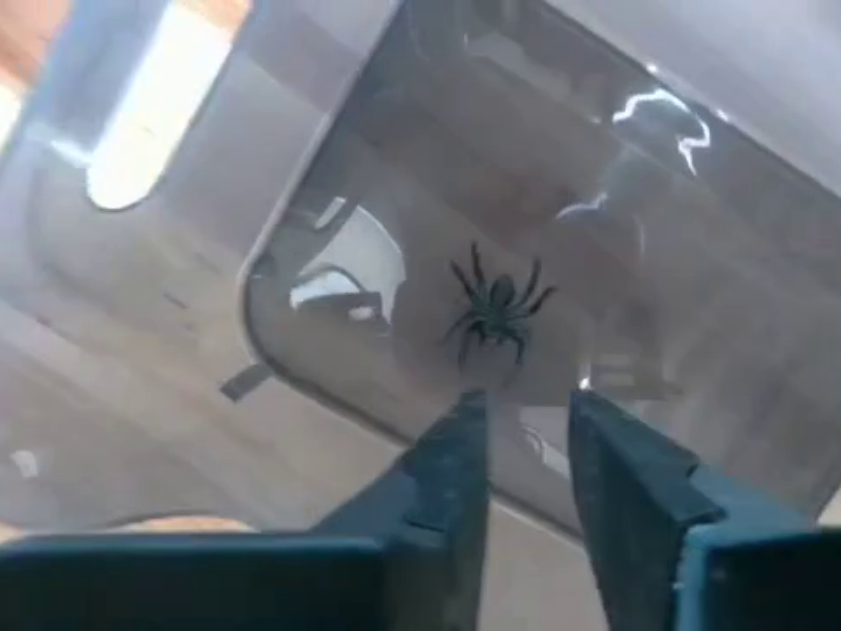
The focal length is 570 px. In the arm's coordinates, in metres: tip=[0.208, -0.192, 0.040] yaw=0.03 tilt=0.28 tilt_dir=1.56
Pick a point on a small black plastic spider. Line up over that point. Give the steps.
Small black plastic spider: pixel (493, 321)
Where the gripper would land: (517, 369)
Gap right in the picture ≈ -0.007 m
Gap up in the picture ≈ 0.013 m
Picture right, in the arm's axes = (cos(yaw), sin(yaw)) = (cos(0.03), sin(0.03)) = (1.000, 0.030)
Picture up, in the arm's axes = (-sin(yaw), cos(yaw)) = (-0.030, 1.000)
Move = gap right × picture right + gap up × picture up = -0.007 × (1.000, 0.030) + 0.013 × (-0.030, 1.000) = (-0.007, 0.013) m
Goal = tip + move = (0.208, -0.192) + (-0.007, 0.013) = (0.201, -0.179) m
Length of the move = √((-0.007)² + 0.013²) = 0.015 m
Lined up to begin with (within 0.02 m)? 0.015 < 0.02, so yes
